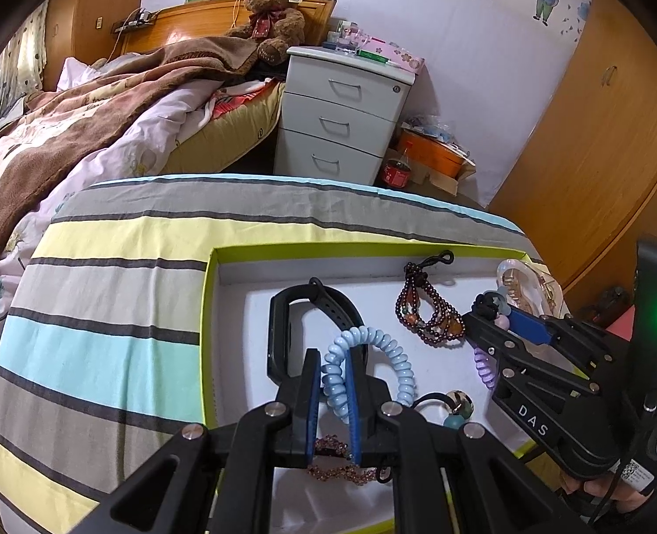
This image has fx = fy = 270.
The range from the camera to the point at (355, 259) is 6.8 in.
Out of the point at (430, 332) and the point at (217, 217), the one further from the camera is the point at (217, 217).
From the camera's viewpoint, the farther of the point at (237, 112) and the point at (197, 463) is the point at (237, 112).
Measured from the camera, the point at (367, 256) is 6.9 in away.
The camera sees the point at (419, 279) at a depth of 7.2 in.
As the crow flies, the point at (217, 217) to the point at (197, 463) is 7.1 in.
